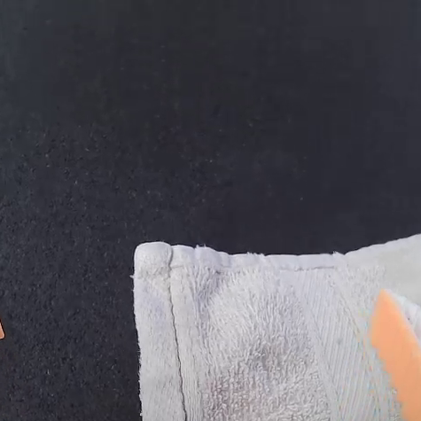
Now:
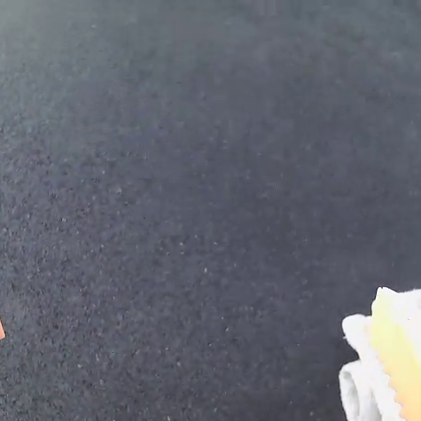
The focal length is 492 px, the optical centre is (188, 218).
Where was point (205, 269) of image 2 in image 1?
[75, 182]
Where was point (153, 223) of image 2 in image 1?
[16, 136]
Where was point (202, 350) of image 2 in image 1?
[77, 280]
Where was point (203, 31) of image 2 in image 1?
out of view
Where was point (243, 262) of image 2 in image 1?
[119, 168]
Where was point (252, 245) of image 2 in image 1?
[129, 146]
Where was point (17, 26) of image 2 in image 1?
out of view
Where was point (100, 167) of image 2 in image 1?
out of view
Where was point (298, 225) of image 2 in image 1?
[185, 117]
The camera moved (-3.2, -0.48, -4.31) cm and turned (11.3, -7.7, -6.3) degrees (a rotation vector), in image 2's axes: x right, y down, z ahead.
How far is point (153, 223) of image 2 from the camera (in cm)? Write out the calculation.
Match in image 1: (16, 136)
Lens distortion: too large to triangulate
Depth ≈ 28.7 cm
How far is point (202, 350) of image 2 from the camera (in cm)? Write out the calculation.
Match in image 1: (77, 280)
Lens distortion: too large to triangulate
Depth ≈ 24.2 cm
